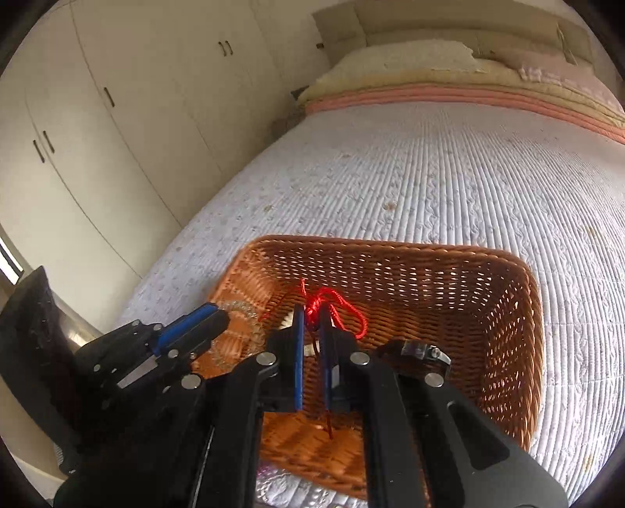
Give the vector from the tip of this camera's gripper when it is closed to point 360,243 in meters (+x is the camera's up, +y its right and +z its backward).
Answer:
(0.046, 0.042, -0.081)

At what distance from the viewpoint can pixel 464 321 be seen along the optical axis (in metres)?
0.18

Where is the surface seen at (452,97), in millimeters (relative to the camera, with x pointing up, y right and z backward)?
(577, 517, -634)

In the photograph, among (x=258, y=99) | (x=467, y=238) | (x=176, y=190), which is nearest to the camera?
(x=467, y=238)

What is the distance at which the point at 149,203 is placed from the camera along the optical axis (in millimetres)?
963

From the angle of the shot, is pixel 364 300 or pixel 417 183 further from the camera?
pixel 417 183

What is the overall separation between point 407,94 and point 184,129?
1.10m

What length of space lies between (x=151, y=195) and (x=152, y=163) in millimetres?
163

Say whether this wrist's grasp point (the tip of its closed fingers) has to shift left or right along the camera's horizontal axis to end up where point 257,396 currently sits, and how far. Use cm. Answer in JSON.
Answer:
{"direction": "left", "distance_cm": 1.7}

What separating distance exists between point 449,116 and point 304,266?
660 millimetres

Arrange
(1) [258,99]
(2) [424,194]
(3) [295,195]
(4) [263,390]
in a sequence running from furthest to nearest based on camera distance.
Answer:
(1) [258,99], (3) [295,195], (2) [424,194], (4) [263,390]

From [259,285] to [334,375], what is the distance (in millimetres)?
200

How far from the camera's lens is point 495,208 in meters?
0.26

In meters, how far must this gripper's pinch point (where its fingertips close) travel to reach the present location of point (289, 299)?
0.13

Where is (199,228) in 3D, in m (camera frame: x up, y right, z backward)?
(0.057, -0.248, -0.489)

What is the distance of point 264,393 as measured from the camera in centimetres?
6.7

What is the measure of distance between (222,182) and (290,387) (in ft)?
4.77

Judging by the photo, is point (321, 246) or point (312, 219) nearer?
point (321, 246)

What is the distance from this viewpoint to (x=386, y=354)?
14.7cm

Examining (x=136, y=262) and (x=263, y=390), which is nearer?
(x=263, y=390)

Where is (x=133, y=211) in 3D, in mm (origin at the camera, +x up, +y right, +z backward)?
(199, -836, -896)

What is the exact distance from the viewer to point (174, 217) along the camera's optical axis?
1.10 m

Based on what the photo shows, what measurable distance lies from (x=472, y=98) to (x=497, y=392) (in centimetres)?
93.9

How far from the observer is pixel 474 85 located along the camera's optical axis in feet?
1.85

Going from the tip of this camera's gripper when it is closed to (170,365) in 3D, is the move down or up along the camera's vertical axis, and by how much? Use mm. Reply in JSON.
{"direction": "down", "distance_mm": 28}

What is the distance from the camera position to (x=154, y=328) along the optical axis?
0.489ft

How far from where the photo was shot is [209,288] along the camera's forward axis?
336 millimetres
